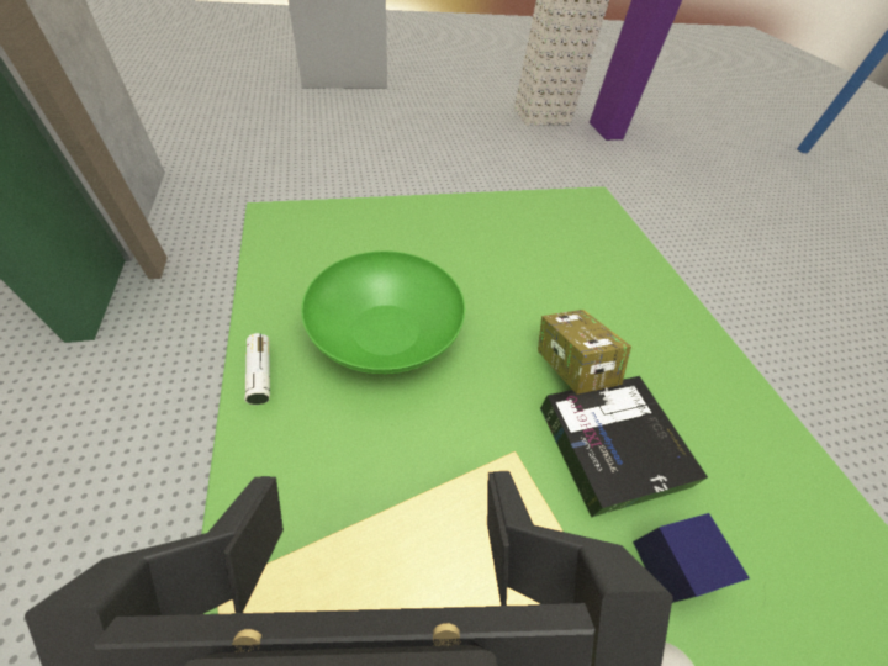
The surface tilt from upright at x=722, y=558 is 90 deg.
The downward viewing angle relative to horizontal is 50 deg.
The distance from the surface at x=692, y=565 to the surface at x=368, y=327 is 13.6 inches.
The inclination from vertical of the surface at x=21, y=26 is 0 deg.
